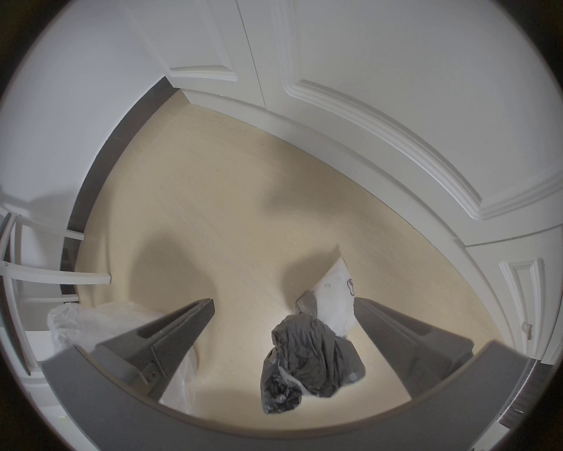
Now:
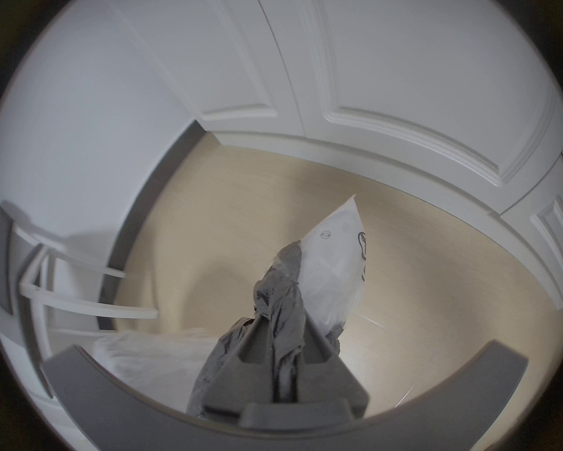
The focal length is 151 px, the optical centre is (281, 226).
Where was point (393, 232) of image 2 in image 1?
[341, 230]
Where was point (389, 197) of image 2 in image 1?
[346, 192]
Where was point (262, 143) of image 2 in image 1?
[227, 109]
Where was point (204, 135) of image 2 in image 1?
[174, 91]
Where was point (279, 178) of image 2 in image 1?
[236, 149]
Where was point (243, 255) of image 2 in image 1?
[185, 228]
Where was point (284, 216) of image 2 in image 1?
[231, 193]
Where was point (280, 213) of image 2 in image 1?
[227, 189]
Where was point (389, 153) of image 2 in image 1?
[351, 145]
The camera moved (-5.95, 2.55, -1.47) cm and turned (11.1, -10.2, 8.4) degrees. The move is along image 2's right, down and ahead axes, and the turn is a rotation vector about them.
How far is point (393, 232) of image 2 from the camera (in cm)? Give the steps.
Match in image 1: (341, 230)
Lens distortion: too large to triangulate
Depth ≈ 24.9 cm
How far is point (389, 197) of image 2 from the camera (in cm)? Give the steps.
Match in image 1: (346, 192)
Lens distortion: too large to triangulate
Depth ≈ 27.2 cm
